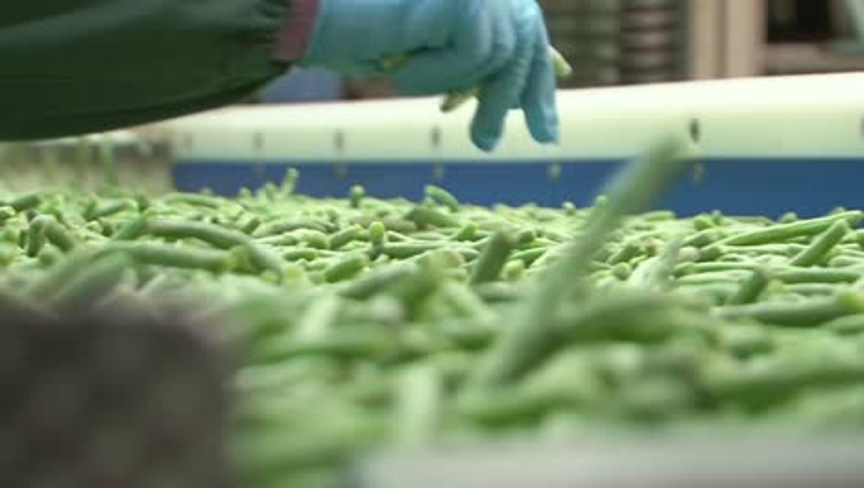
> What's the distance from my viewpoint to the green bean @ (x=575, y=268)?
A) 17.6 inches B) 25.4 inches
B)
